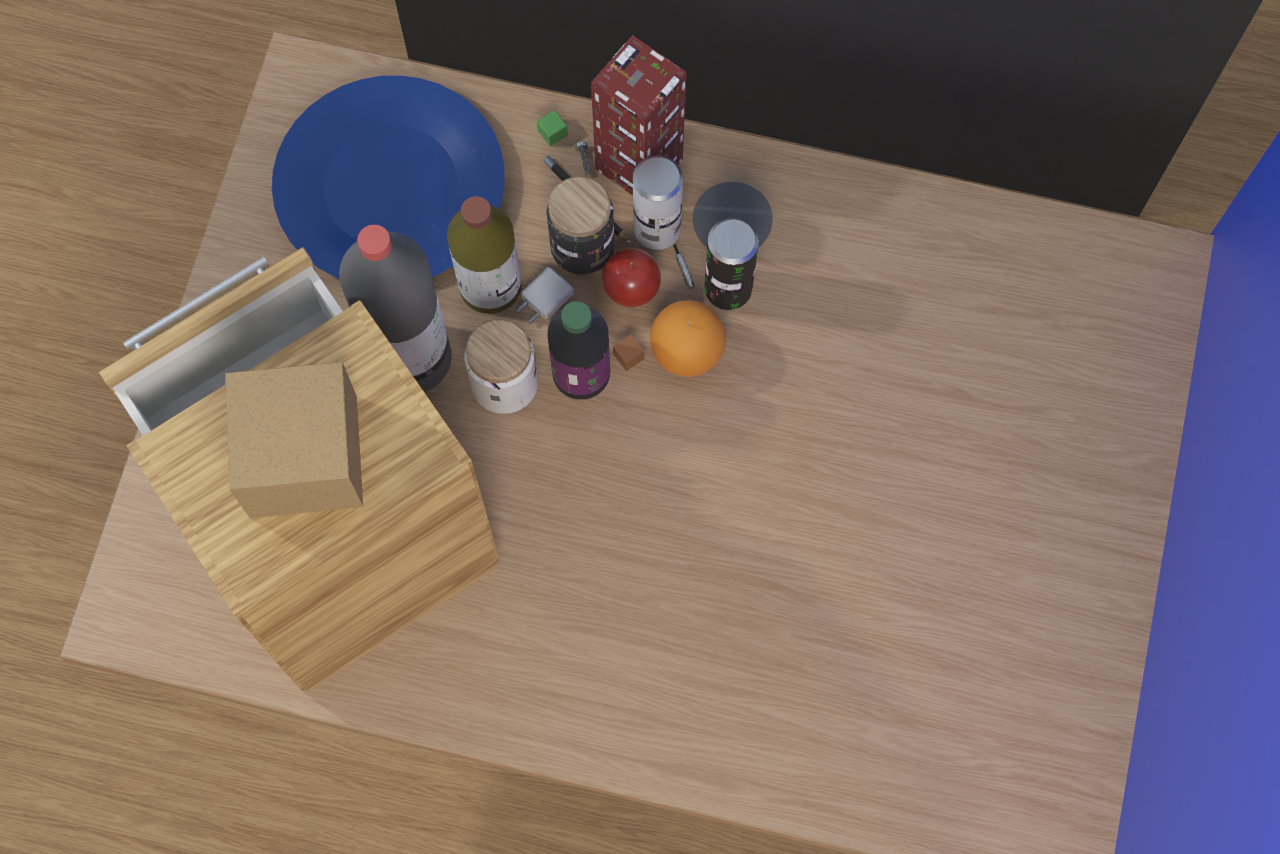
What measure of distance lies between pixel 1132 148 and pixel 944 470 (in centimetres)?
83.7

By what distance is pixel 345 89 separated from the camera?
2.192 m

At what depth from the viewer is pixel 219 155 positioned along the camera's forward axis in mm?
2904

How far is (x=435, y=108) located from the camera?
2.192m

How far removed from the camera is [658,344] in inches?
80.76

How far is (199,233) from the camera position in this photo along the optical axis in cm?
286.3

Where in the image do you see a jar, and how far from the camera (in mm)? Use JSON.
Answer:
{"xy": [501, 366], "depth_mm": 1992}

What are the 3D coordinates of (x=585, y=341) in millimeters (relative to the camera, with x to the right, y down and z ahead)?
(-55, -87, 1968)

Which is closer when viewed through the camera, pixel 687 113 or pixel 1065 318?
pixel 1065 318

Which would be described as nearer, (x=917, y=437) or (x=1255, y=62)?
(x=917, y=437)

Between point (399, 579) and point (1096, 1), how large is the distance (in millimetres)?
1159

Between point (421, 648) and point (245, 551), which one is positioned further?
point (421, 648)

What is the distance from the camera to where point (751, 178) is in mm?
2177

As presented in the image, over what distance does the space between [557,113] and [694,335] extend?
0.329 m

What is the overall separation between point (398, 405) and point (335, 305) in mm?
130

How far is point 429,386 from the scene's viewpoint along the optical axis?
2088 mm

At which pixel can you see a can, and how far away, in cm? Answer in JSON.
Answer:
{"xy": [657, 202], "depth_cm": 202.9}

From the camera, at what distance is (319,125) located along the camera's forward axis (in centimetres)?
218.4

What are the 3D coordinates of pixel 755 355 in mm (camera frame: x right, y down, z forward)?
(126, -78, 2109)
